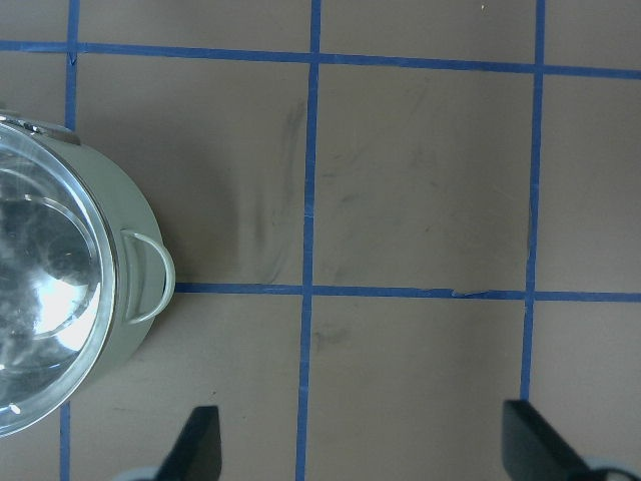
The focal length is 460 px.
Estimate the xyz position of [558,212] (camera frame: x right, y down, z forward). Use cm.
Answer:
(24.7, -2.6, 49.2)

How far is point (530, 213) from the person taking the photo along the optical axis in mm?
491

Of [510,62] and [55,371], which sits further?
[510,62]

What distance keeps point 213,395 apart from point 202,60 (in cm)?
34.3

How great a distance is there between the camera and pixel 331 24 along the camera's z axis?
0.472 meters

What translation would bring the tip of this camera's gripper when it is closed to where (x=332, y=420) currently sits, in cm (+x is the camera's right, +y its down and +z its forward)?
(-0.5, 13.3, 32.8)

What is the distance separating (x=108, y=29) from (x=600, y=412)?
25.73 inches

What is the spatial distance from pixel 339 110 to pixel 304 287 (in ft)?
0.608

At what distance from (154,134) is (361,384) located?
33.4cm

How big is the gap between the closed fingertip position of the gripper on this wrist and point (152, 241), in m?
0.265

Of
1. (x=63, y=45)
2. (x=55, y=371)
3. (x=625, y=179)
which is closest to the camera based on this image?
(x=55, y=371)

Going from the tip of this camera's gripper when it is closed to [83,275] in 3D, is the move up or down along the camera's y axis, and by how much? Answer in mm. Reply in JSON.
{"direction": "up", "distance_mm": 28}

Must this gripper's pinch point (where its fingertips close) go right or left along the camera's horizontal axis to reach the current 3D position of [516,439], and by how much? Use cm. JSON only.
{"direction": "right", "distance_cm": 4.5}

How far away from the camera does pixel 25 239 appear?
391 mm

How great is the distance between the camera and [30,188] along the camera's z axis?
37.9 cm

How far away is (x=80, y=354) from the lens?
36.2 cm

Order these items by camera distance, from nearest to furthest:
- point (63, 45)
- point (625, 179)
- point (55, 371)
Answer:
point (55, 371) → point (63, 45) → point (625, 179)

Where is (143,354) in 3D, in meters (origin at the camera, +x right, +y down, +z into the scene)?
(-0.188, 0.120, 0.476)

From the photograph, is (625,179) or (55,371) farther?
(625,179)

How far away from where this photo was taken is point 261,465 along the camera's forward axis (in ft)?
1.595

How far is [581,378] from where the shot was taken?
1.639 feet

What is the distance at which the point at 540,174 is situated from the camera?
19.28 inches

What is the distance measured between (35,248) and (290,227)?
0.749 feet

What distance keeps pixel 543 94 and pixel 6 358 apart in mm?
572

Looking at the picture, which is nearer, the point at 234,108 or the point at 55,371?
the point at 55,371

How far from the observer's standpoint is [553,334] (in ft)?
1.628

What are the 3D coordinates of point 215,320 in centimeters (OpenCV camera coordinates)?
(-11.4, 8.5, 47.8)
